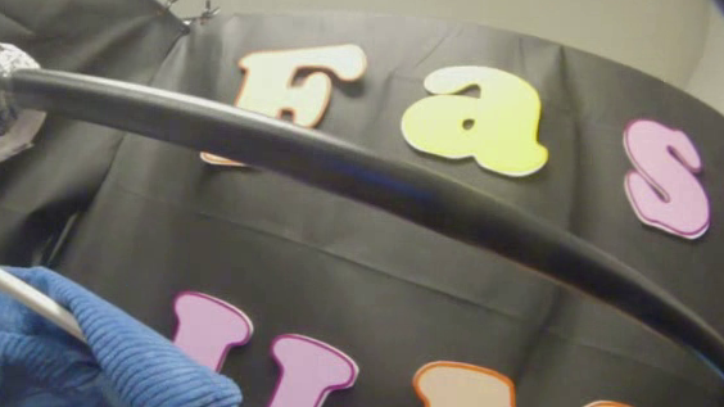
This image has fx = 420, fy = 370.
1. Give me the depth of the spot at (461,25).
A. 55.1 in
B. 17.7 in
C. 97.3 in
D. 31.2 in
D
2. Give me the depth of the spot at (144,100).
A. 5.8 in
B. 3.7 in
B
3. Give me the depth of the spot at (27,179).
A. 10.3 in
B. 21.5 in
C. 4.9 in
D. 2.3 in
B
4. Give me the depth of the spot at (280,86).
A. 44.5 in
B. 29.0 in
B
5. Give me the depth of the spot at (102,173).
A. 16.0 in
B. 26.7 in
B
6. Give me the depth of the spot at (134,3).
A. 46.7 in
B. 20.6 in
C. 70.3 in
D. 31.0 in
D
